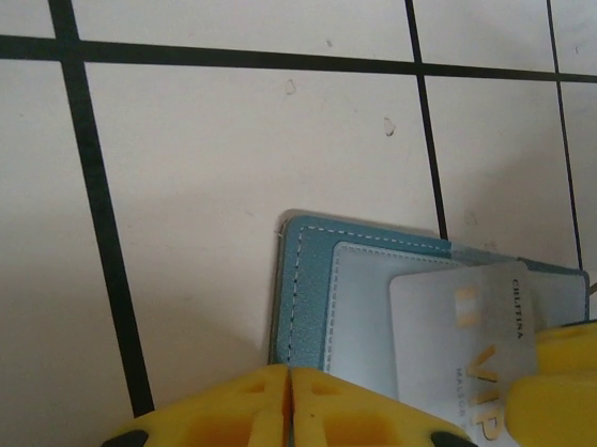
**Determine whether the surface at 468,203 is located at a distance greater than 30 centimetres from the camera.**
Nope

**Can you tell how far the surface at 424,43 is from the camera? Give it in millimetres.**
135 millimetres

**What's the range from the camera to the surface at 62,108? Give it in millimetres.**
72 millimetres

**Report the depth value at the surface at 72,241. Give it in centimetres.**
7.2 centimetres

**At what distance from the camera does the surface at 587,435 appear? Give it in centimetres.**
9.3 centimetres

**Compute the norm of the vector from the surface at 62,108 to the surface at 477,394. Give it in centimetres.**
12.5 centimetres

